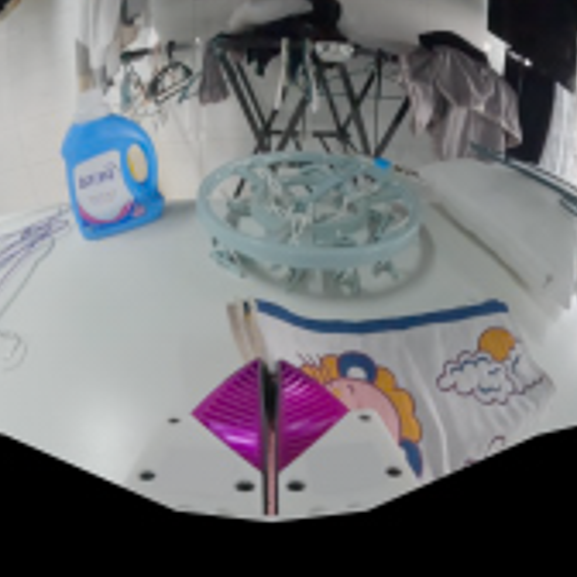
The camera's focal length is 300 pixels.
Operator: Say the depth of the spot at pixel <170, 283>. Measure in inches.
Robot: The camera is separated from the spot at pixel <170, 283> by 13.9 inches.
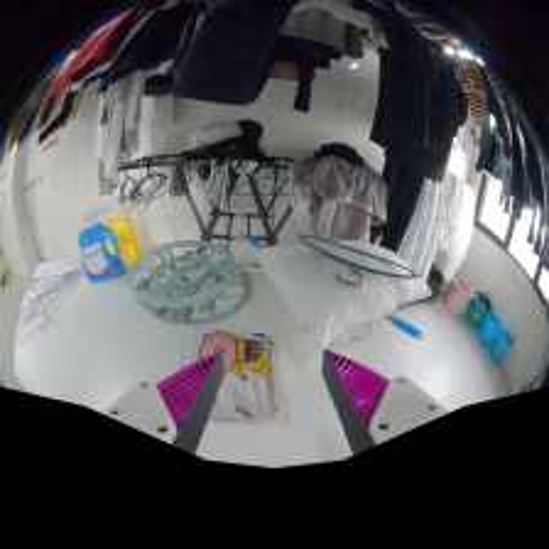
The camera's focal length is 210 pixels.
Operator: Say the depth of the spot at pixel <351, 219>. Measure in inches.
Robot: The camera is separated from the spot at pixel <351, 219> by 44.2 inches.
